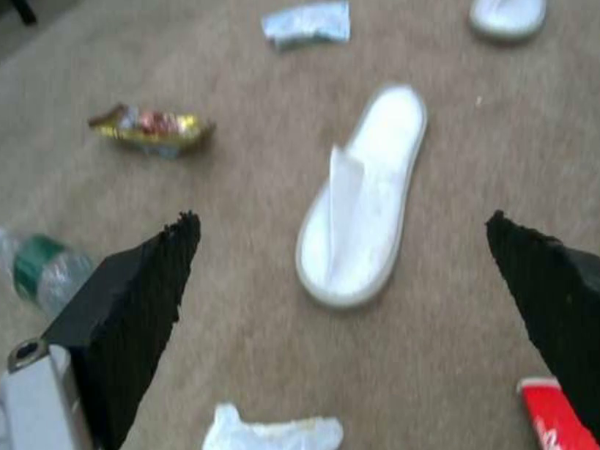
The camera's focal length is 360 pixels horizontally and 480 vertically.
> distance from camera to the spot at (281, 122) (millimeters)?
Around 538 mm.
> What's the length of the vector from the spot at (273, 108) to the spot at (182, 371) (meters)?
Somewhere around 0.322 m.
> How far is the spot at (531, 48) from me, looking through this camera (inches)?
Roughly 20.9 in from the viewpoint.
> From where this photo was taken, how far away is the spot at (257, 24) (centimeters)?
It's about 68.3 cm away.
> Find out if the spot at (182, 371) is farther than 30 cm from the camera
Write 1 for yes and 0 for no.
1
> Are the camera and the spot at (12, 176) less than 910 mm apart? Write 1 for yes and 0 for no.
1
